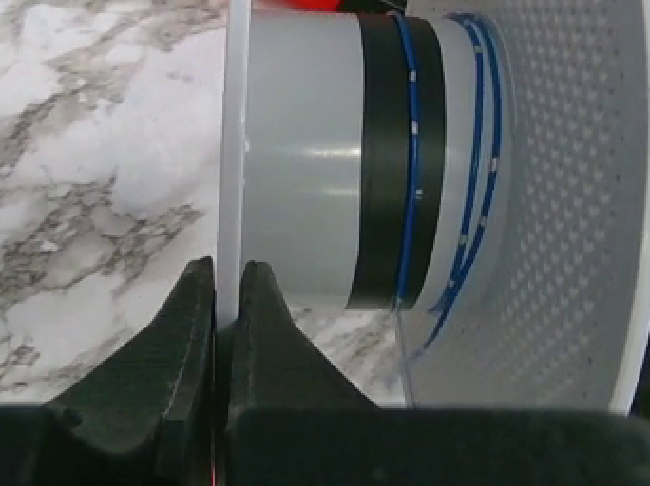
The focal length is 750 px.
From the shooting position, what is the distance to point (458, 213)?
0.170 m

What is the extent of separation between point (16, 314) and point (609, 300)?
33.1 cm

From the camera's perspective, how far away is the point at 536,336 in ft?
0.502

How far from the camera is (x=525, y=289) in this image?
6.27 inches

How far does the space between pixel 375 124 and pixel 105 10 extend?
1.036ft

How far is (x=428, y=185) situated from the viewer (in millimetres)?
167

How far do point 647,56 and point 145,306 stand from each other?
1.122 ft

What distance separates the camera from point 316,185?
0.163 meters

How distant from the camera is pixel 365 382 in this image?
0.483 meters

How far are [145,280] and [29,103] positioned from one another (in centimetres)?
11.8

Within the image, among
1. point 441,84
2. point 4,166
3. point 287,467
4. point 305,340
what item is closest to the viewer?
point 287,467

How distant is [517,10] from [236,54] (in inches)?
3.09

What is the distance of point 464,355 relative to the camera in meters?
0.186

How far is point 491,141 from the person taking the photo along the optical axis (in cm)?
16.5

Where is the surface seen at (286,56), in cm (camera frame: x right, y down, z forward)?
(-0.9, -4.1, 16.1)

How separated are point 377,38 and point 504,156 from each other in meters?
0.039

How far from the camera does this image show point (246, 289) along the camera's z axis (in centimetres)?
12.4

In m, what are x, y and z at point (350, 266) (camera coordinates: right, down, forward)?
(0.006, 0.005, 0.175)

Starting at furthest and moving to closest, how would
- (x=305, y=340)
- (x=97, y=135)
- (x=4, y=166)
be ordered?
(x=97, y=135), (x=4, y=166), (x=305, y=340)

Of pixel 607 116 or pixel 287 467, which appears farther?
pixel 607 116

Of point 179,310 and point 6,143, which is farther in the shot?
point 6,143

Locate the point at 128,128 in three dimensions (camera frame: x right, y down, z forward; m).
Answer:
(-0.114, -0.067, 0.423)

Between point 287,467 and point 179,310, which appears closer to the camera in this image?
point 287,467
